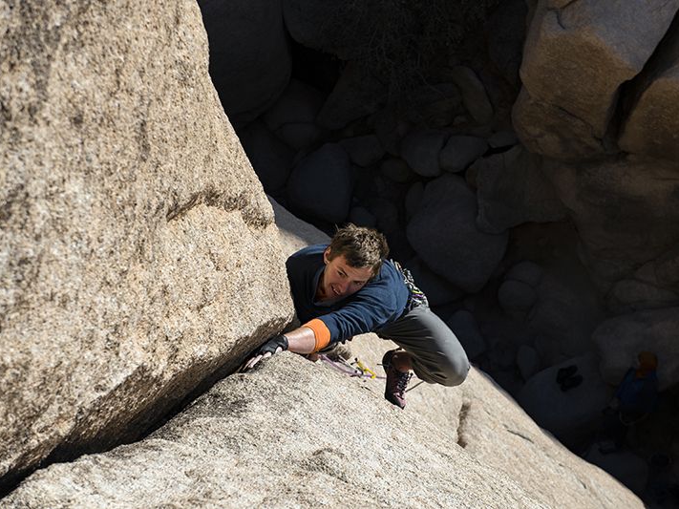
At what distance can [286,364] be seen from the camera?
2515mm

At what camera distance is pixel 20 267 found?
4.79ft

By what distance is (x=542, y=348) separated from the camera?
775 centimetres

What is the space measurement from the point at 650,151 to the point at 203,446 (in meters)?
4.82

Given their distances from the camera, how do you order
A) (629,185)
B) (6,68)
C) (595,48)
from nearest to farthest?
1. (6,68)
2. (595,48)
3. (629,185)

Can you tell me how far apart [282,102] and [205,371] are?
249 inches

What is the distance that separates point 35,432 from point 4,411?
0.11 m

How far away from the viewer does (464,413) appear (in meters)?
4.11

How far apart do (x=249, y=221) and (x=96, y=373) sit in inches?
38.1

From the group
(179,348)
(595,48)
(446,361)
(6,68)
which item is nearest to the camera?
(6,68)

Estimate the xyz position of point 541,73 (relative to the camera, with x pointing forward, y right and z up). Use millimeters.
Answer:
(5693, 1381, 1243)

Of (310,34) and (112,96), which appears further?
(310,34)

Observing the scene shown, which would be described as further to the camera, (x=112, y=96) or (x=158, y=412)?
(x=158, y=412)

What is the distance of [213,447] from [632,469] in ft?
19.2

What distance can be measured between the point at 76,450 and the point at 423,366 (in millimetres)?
1860

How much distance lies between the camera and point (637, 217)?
656cm

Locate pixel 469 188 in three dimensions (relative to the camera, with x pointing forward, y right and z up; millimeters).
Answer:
(7733, 1208, 613)

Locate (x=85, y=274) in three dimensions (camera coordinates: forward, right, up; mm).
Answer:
(1613, -491, -39)

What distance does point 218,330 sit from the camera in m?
2.15

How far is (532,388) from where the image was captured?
7.25m

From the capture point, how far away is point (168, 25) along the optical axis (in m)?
1.97

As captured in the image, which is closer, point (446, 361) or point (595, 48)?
point (446, 361)

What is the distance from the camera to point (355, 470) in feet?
6.62
